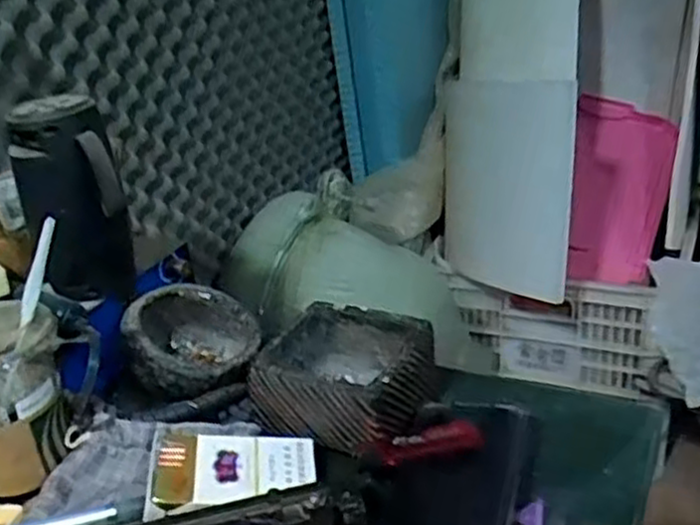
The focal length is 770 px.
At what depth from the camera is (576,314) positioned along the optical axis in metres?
1.244

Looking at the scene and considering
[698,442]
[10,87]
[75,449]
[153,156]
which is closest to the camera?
[75,449]

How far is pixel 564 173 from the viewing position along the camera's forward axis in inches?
46.46

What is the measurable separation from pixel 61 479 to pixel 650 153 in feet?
3.823

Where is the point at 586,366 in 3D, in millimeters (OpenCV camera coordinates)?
(394, 173, 1292)

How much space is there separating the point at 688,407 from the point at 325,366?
0.684 metres

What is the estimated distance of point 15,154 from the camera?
0.553 m

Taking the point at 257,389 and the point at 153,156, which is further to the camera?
the point at 153,156

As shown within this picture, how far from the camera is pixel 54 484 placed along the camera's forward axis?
50.4 cm

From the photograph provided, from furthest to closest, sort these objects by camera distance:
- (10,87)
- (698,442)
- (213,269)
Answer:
(698,442), (213,269), (10,87)

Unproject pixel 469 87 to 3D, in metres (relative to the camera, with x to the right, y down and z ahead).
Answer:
(0.178, -0.261, 1.146)

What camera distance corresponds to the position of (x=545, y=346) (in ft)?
4.264

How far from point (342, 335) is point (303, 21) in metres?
0.665

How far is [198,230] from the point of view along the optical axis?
1000 mm

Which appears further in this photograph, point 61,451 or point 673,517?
point 673,517

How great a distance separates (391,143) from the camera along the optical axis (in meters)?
1.272

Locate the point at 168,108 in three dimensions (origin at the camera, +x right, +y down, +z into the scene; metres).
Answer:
(-0.219, -0.185, 0.915)

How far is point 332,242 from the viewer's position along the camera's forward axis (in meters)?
1.001

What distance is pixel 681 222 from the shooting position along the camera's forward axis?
142.8 cm

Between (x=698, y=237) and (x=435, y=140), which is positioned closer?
(x=435, y=140)

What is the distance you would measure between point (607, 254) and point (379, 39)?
0.533 m

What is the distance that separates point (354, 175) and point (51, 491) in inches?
35.72

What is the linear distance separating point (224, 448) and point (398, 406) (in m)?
0.119
